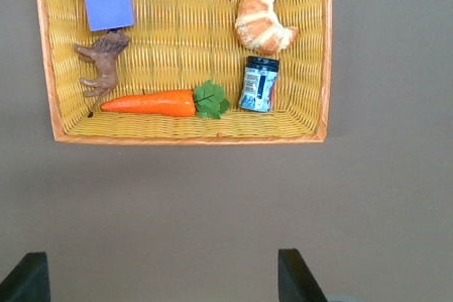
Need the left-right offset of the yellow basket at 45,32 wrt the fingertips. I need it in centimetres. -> Left 18.2cm.
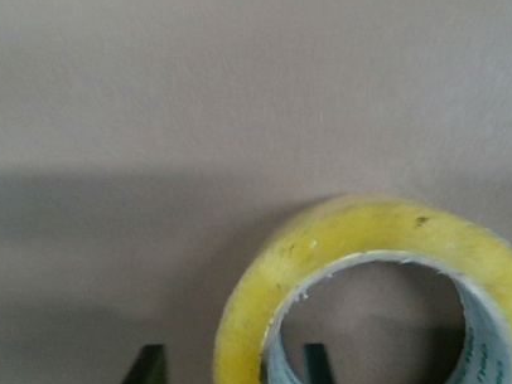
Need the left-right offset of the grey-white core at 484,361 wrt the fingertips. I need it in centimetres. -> Right 8.7cm.
